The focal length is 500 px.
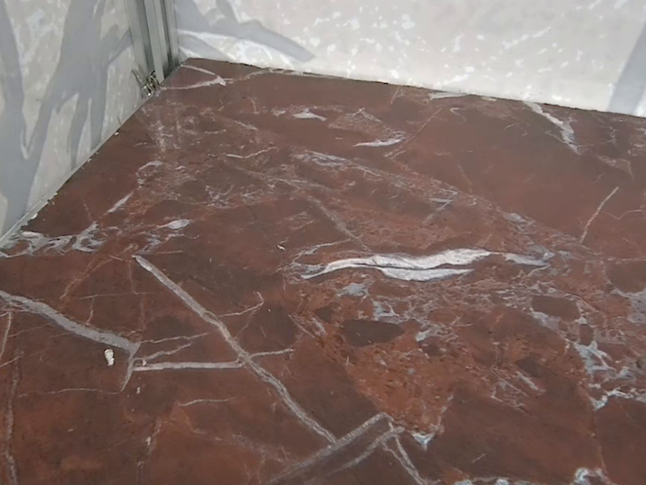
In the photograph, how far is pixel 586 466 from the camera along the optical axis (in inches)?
8.07

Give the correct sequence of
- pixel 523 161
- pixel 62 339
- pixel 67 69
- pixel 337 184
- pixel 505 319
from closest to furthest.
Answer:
1. pixel 62 339
2. pixel 505 319
3. pixel 337 184
4. pixel 523 161
5. pixel 67 69

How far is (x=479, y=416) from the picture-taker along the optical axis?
21.5cm

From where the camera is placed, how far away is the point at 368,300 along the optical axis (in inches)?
10.01

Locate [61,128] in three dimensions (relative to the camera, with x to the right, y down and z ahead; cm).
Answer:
(-21.4, -8.7, 37.9)

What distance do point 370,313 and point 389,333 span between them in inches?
0.53

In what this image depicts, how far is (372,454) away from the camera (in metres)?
0.198

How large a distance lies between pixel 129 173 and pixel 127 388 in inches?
6.10

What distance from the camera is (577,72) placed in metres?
0.425

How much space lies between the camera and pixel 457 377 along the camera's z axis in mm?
227

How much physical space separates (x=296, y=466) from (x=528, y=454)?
3.47 inches

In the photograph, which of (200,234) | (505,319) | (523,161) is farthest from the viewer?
(523,161)

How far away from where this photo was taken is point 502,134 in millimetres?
370

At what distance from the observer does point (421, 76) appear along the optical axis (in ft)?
1.478

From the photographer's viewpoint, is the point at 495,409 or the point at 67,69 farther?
the point at 67,69

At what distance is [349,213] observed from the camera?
0.301 m

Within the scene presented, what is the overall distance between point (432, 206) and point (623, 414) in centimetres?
13.4

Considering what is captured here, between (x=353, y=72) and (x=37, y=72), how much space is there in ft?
0.861

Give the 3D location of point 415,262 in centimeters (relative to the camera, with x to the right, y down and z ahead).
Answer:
(4.6, 1.1, 27.5)

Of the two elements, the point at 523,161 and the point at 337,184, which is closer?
the point at 337,184

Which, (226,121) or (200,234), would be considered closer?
(200,234)

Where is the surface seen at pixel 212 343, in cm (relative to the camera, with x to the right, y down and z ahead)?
(-5.2, 4.4, 22.7)

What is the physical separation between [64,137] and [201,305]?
0.234 metres
